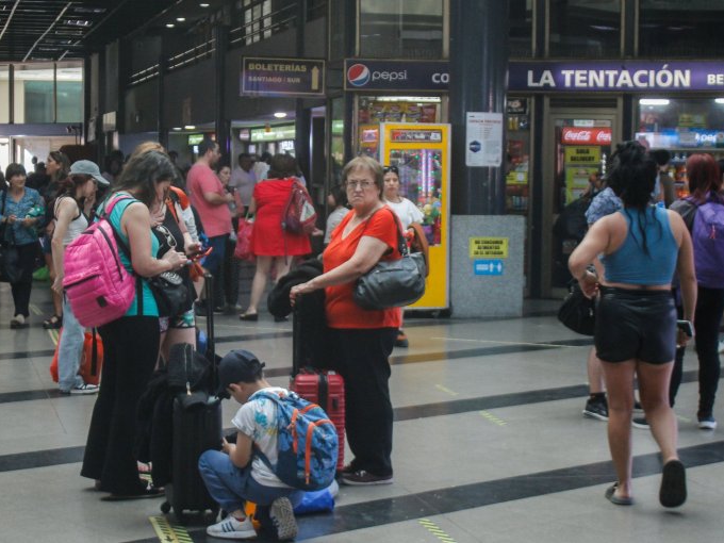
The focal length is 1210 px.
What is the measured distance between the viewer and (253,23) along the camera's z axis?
2419 cm

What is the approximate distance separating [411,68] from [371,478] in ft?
28.2

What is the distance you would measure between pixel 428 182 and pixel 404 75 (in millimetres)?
1943

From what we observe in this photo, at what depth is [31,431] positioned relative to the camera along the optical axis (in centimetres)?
722

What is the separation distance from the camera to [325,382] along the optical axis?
19.2 feet

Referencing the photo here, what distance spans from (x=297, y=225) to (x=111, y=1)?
60.8 ft

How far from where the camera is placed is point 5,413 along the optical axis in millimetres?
7775

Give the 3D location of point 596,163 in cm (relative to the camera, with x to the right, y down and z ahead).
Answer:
(284, -131, 1461)

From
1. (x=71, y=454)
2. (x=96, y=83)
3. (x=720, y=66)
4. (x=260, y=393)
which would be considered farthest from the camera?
(x=96, y=83)

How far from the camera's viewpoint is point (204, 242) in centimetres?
975

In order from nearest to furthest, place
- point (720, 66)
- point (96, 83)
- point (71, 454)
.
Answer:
point (71, 454), point (720, 66), point (96, 83)

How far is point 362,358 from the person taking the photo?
5916 millimetres

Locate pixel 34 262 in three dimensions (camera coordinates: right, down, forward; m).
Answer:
(-3.28, -0.09, 12.24)

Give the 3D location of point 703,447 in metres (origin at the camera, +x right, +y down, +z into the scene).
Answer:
(1.95, 1.01, 6.87)

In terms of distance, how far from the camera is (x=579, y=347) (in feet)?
35.2

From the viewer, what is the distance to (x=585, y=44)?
1468cm

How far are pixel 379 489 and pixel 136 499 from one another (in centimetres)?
116

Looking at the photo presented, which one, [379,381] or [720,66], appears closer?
[379,381]

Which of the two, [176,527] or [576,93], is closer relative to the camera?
[176,527]

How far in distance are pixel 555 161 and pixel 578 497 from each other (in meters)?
9.34

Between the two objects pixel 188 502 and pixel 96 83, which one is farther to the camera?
pixel 96 83

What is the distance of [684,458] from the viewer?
6.64m

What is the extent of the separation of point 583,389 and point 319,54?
451 inches
